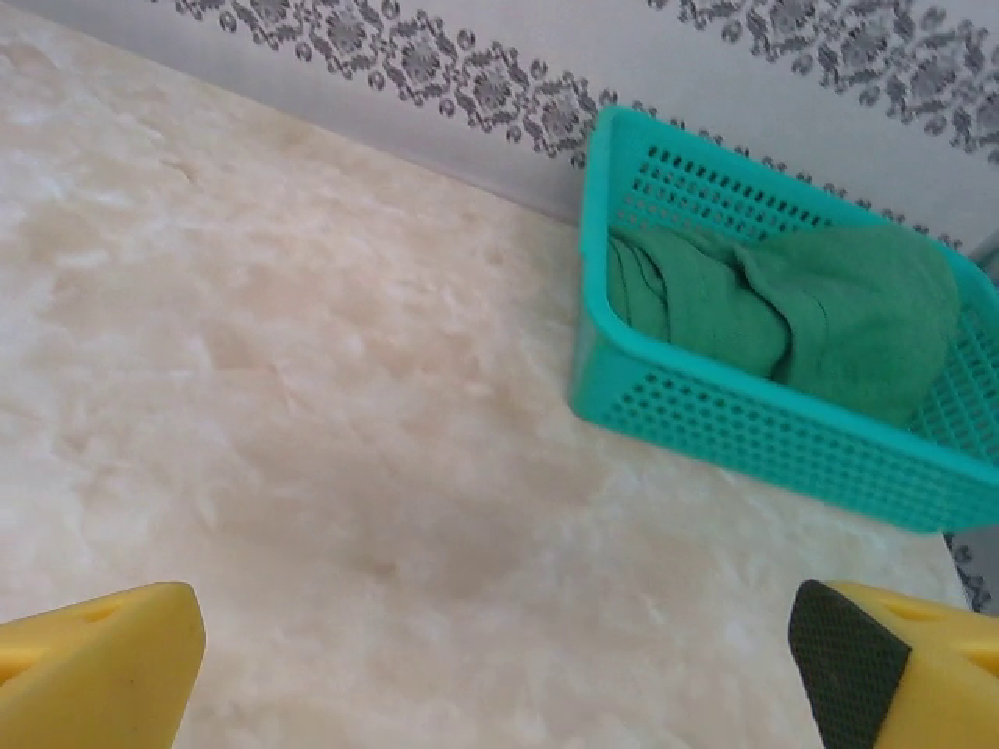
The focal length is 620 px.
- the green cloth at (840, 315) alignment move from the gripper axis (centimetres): right by 21.0; down by 5.4
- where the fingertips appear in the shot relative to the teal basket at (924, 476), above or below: below
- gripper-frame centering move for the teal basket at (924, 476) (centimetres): right by 25.1; down by 13.4
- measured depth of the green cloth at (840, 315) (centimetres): 37.5
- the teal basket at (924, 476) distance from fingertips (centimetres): 36.5
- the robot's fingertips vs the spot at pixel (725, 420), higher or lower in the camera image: lower
